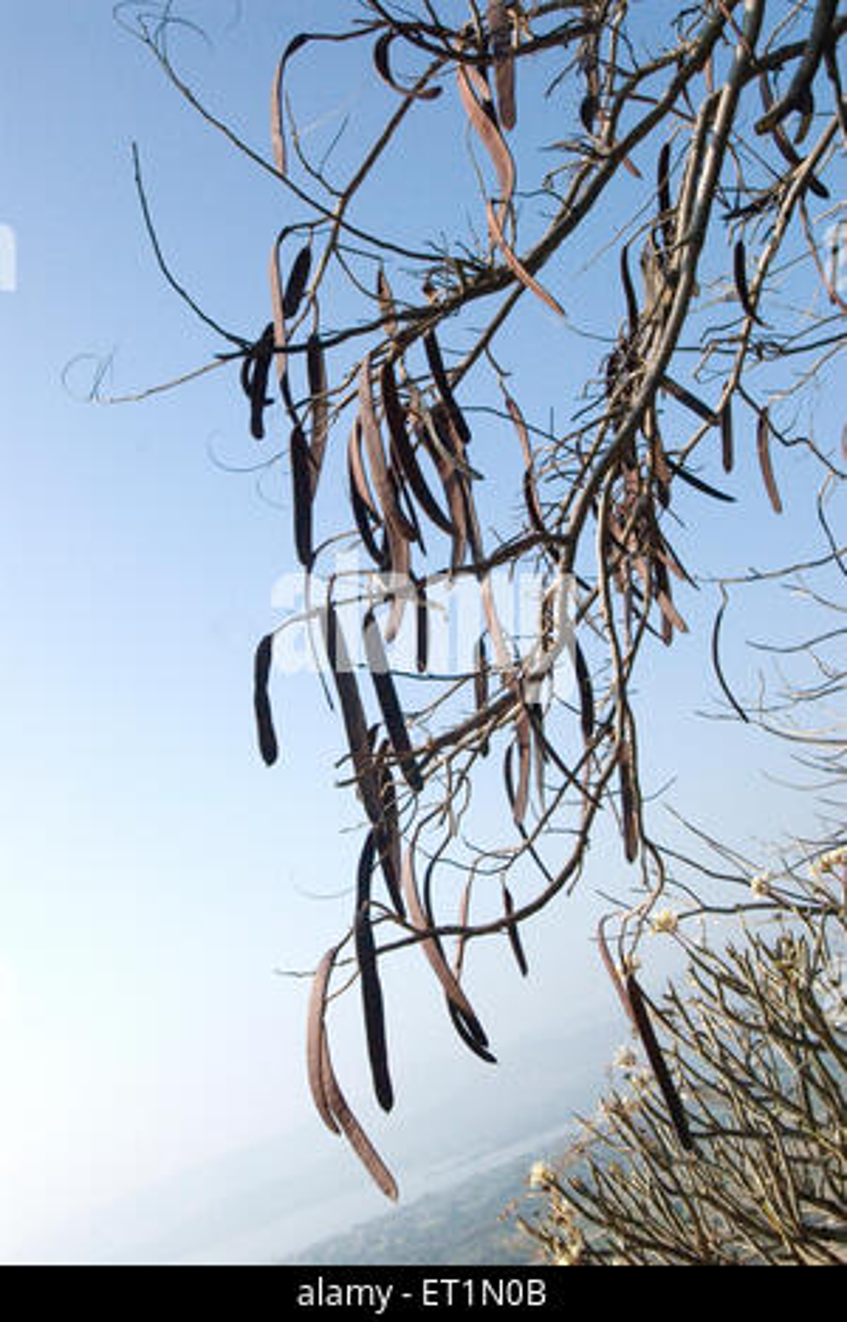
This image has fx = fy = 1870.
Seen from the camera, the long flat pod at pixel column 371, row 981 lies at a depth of 2.69 m.
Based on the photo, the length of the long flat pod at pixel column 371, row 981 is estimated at 0.40 m.
